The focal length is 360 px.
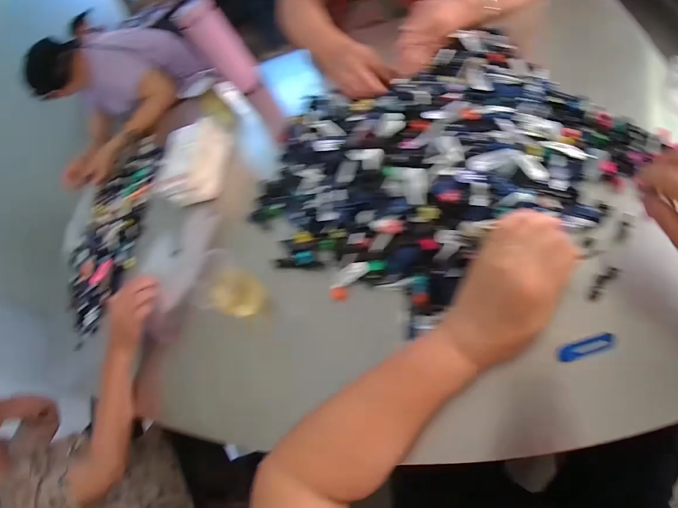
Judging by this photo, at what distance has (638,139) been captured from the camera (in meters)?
0.285

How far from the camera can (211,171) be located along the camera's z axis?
54.9 cm

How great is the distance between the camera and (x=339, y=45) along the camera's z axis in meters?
0.507

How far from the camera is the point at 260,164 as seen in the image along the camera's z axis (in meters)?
0.707

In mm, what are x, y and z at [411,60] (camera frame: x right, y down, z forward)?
(89, -266, 436)

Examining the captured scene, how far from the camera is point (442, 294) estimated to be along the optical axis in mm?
339

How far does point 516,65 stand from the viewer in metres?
0.389

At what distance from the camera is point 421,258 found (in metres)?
0.357

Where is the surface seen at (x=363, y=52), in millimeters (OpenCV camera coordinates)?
(24, -307, 488)

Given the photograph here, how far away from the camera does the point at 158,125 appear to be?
76.3 cm

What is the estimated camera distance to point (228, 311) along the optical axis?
43.2cm
